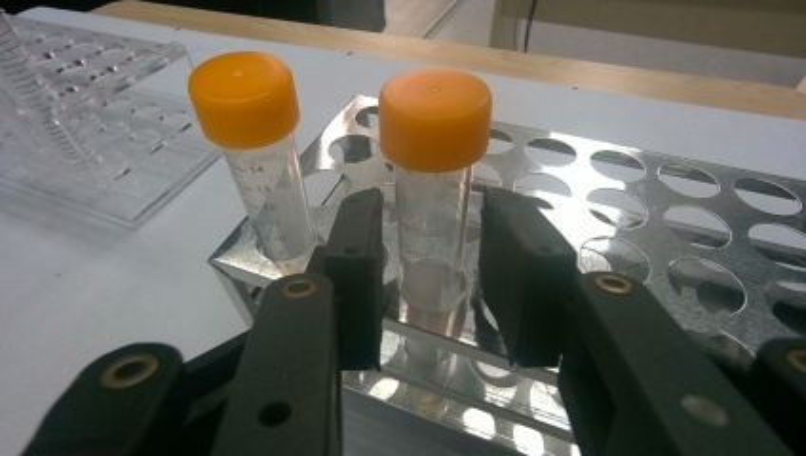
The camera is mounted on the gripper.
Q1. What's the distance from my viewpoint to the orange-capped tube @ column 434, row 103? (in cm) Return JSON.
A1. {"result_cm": 7.2}

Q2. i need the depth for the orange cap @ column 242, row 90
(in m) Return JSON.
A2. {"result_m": 0.080}

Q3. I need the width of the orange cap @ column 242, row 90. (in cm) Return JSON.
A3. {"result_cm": 2.0}

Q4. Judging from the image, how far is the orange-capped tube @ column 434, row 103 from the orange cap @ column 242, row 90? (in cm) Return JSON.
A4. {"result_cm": 3.8}

